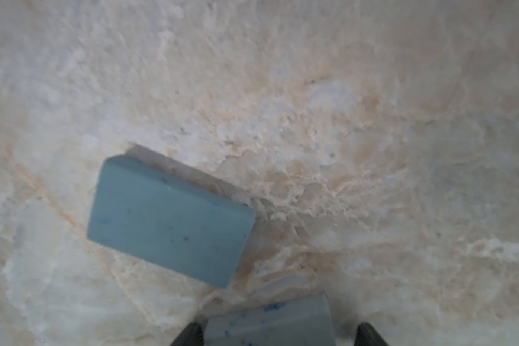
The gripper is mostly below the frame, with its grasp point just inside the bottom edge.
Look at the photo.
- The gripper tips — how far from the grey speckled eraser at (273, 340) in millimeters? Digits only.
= 9
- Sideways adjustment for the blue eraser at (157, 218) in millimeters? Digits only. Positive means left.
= 36
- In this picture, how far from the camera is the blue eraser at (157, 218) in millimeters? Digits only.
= 72
